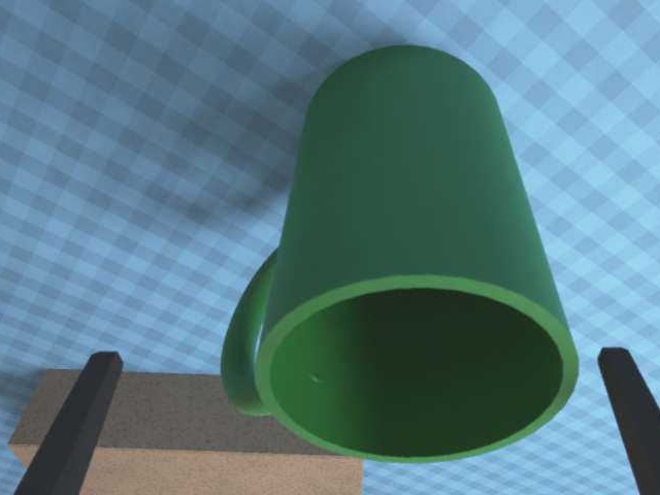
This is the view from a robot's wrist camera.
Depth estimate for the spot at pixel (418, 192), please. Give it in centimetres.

I'd estimate 10.8 cm.

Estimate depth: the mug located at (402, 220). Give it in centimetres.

Maybe 10.2 cm.

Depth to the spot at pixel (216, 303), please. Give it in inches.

It's about 9.6 in away.

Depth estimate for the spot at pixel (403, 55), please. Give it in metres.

Roughly 0.156 m from the viewpoint.

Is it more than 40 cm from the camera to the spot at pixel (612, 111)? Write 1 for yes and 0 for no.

0

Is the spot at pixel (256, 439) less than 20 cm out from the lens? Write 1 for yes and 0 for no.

0

